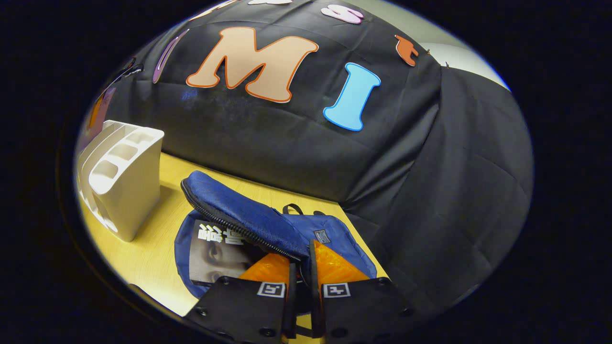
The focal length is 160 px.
Question: The black cloth wall at (x=430, y=191) is how far from the surface at (x=284, y=184)? Answer in centimetres. Leave out the unit.
Answer: 76.0

Question: Does the black cloth wall at (x=430, y=191) lie farther from the camera than the surface at (x=331, y=122)? (Y/N)
Answer: Y

Question: From where this photo was taken, how far away is the surface at (x=284, y=184)? Answer in centimetres. Leave out the unit.
Answer: 61.5

